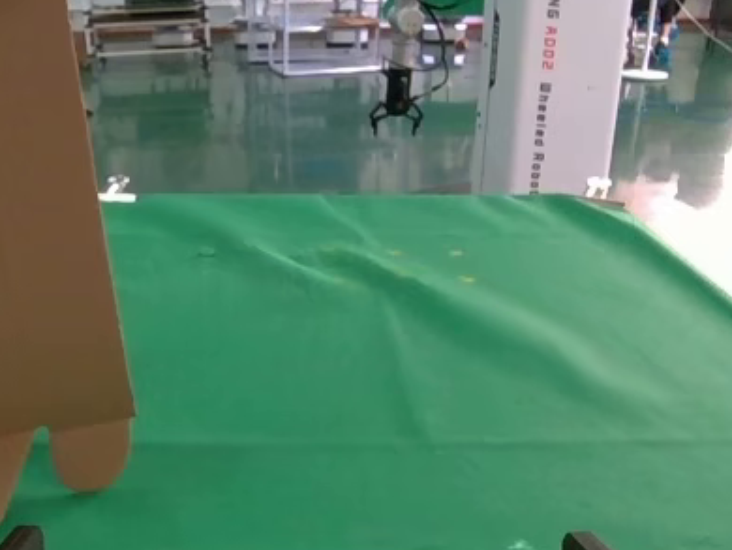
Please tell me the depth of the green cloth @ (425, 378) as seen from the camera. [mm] 466 millimetres
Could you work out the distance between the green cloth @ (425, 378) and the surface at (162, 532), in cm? 18.8 centimetres
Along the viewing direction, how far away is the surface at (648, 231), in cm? 66.1 centimetres
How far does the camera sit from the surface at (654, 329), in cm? 52.7 centimetres
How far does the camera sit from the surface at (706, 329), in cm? 52.9 centimetres
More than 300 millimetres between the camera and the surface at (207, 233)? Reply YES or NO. YES
